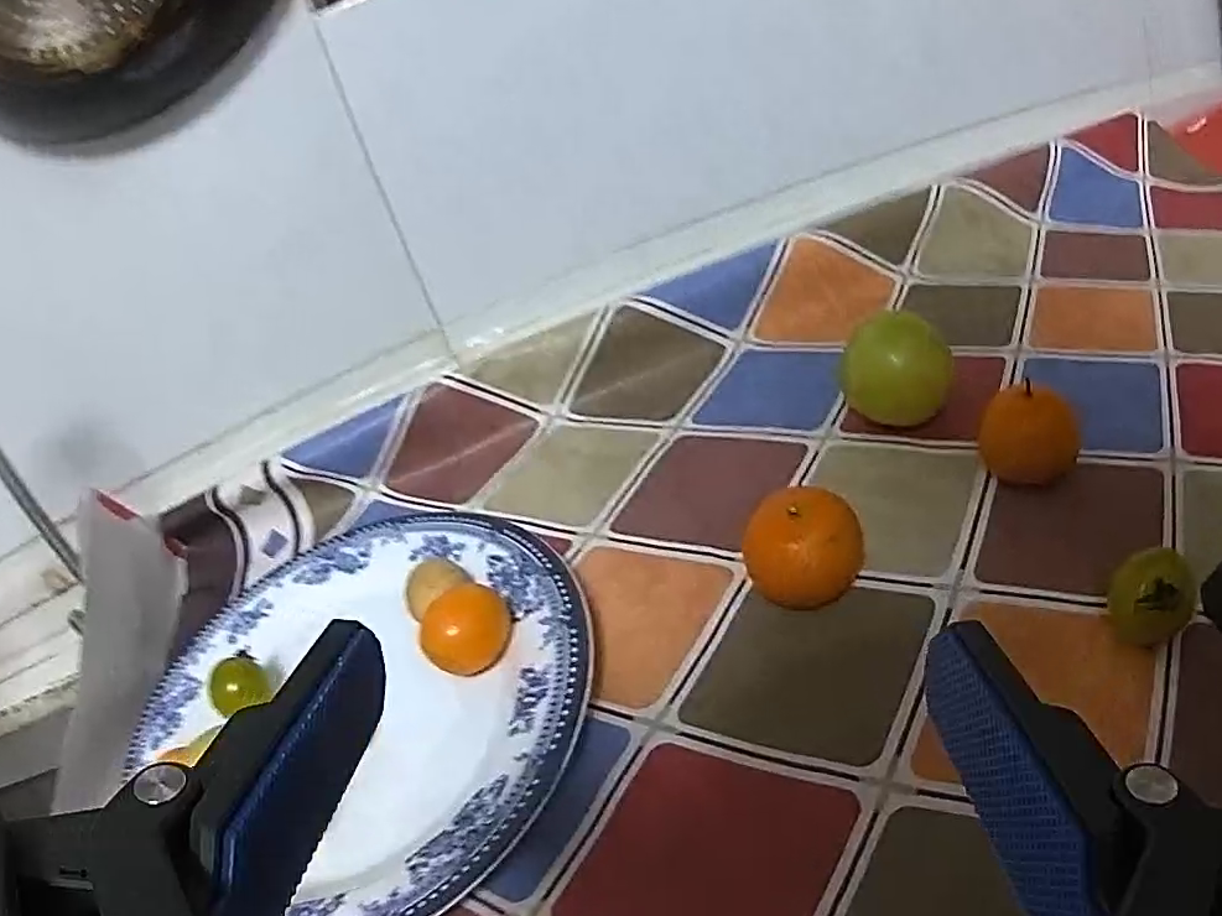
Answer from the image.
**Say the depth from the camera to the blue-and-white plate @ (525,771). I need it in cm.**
about 21.5 centimetres

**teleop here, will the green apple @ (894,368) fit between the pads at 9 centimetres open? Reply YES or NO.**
YES

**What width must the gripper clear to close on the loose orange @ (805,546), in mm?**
about 42 millimetres

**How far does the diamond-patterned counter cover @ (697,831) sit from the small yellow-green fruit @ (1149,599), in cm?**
about 14.8 centimetres

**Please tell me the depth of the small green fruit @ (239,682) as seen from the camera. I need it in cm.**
about 26.6 centimetres

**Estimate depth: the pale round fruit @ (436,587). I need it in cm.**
about 28.4 centimetres

